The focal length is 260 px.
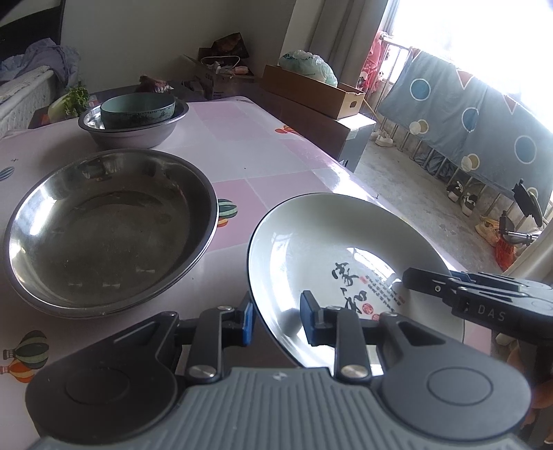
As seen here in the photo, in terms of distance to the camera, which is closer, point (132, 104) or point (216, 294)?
point (216, 294)

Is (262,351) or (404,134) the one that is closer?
(262,351)

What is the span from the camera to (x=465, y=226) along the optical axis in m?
1.503

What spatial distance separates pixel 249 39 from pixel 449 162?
188.5 centimetres

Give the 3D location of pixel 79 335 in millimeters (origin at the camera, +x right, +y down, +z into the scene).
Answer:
(-137, 68, 126)

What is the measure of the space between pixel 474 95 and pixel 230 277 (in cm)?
234.5

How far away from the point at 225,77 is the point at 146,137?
1.385 meters

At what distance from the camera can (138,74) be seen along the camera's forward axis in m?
1.328

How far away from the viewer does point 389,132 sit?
7.397 ft

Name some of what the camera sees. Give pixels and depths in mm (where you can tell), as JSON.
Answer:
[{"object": "white ceramic plate", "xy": [311, 249], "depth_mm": 203}, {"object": "smaller steel bowl", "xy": [133, 130], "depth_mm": 251}, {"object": "teal bowl", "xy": [138, 109]}, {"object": "large steel basin", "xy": [104, 228], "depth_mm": 194}]

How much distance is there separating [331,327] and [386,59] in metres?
2.821

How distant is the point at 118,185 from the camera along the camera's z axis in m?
0.230

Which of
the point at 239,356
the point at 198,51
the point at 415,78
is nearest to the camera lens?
the point at 239,356

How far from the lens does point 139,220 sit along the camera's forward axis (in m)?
0.212

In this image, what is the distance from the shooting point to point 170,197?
9.24 inches

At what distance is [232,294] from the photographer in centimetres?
18.7

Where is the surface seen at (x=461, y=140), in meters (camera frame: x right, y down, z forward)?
(1.523, -0.797, 1.647)

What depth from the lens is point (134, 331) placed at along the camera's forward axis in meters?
0.073
